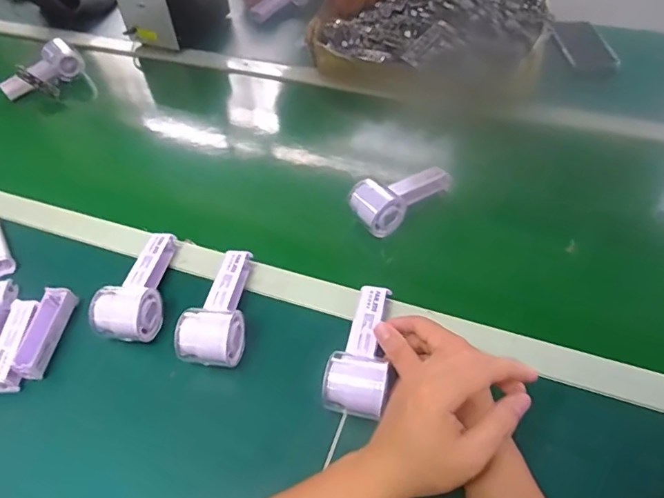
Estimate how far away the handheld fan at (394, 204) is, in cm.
66.2
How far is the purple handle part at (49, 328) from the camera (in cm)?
56.0
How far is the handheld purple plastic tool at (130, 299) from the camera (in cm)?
59.3
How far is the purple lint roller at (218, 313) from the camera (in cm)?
56.6
